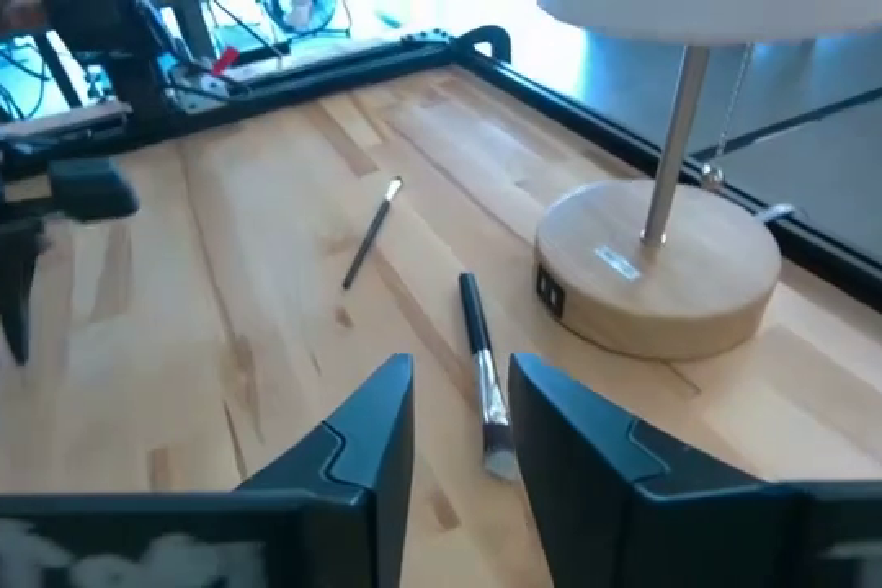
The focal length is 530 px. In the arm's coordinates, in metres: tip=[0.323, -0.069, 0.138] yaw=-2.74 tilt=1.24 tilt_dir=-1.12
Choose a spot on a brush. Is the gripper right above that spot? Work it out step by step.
Brush: pixel (481, 376)
Spot straight below the gripper: below the picture
Error right in the picture ≈ 0.003 m
Error up in the picture ≈ 0.117 m
Picture right, in the arm's axes = (cos(yaw), sin(yaw)) = (cos(-2.74), sin(-2.74)) = (-0.920, -0.391)
Picture up, in the arm's axes = (-sin(yaw), cos(yaw)) = (0.391, -0.920)
Move = error right * picture right + error up * picture up = 0.003 * (-0.920, -0.391) + 0.117 * (0.391, -0.920) = (0.043, -0.109) m
New position = tip + move = (0.323, -0.069) + (0.043, -0.109) = (0.366, -0.178) m
Distance to move = sqrt(0.043^2 + (-0.109)^2) = 0.117 m
Lined up (within 0.02 m)? 0.117 >= 0.02, so no
